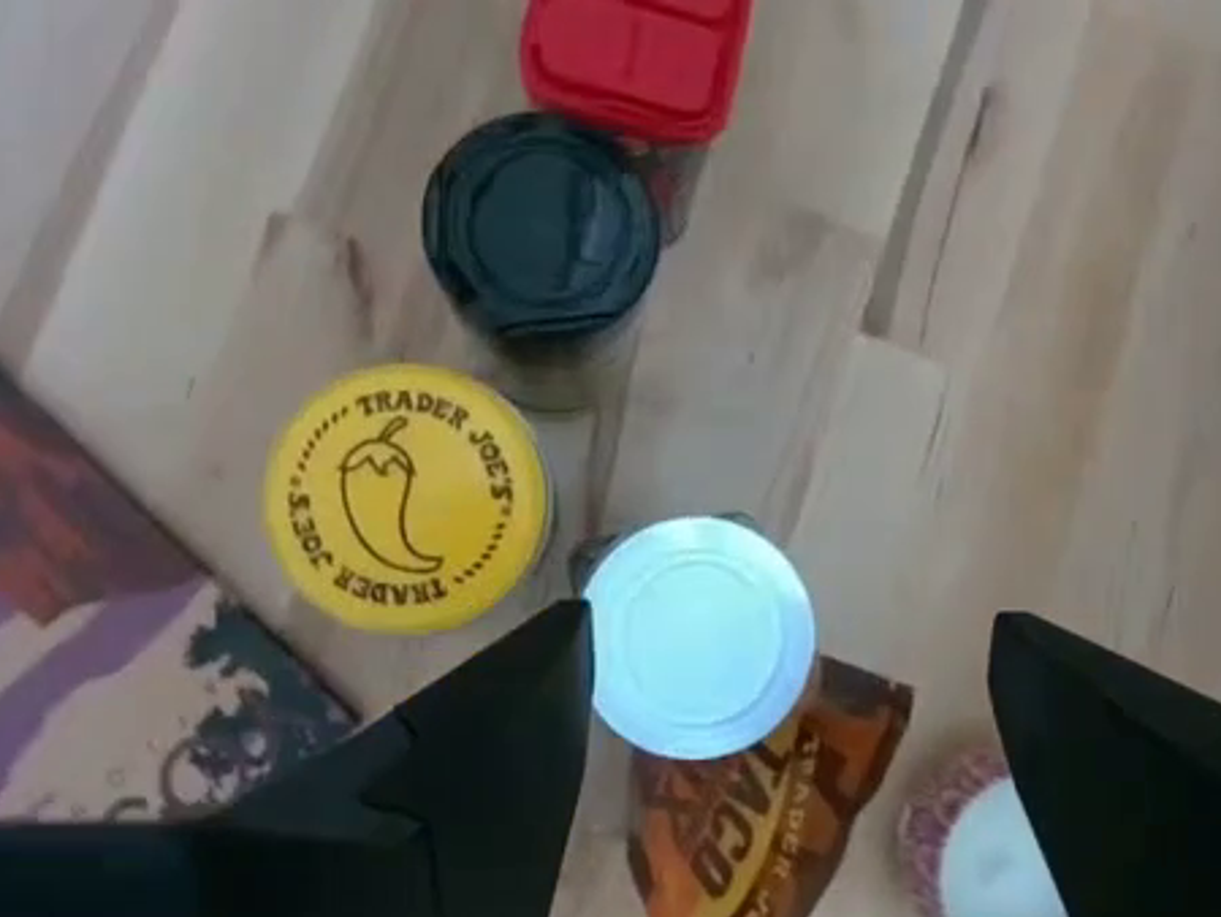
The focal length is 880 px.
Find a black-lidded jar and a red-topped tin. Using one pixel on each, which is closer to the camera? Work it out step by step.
Black-lidded jar: at (538, 212), depth: about 16.3 cm
Red-topped tin: at (630, 63), depth: about 19.1 cm
Depths: 16.3 < 19.1
Answer: black-lidded jar
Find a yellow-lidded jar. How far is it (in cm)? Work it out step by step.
Position in the image: (405, 476)
Edge pixels: (264, 499), (549, 499)
Size in the image = 549 - 264 = 285 px
True size: about 4.8 cm
Depth = focal length * true size / size in the image = 880 * 4.8 / 285 = 14.8 cm
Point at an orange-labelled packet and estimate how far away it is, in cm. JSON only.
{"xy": [744, 817], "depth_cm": 18.4}
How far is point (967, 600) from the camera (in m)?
0.283
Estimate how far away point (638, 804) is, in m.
0.242
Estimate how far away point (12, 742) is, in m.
0.229
